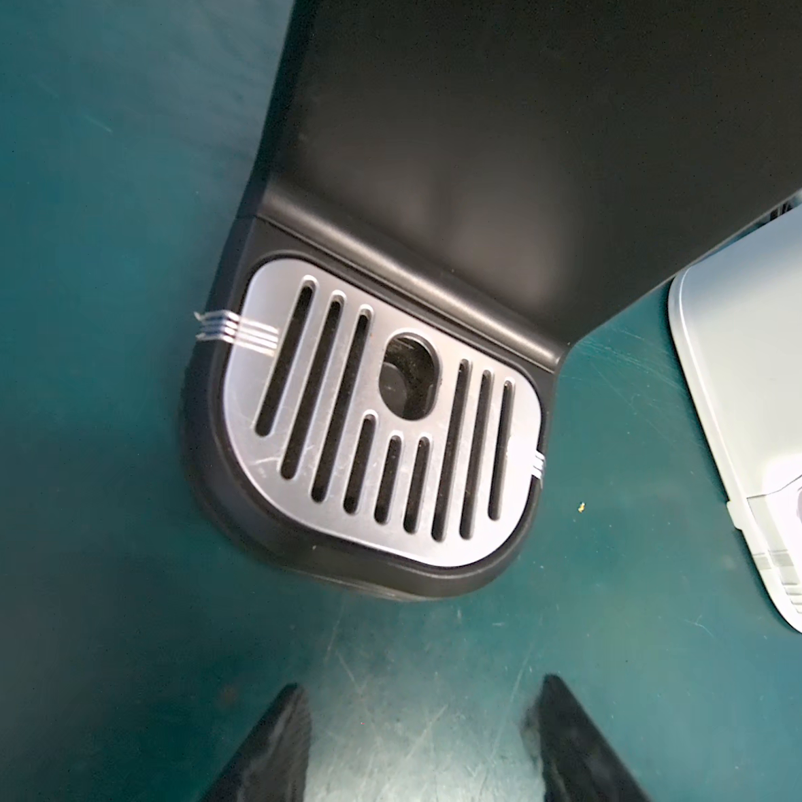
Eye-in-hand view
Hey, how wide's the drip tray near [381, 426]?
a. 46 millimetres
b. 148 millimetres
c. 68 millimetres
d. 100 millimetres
c. 68 millimetres
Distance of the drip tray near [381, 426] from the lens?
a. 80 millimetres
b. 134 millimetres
b. 134 millimetres
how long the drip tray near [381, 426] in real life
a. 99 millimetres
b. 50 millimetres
a. 99 millimetres
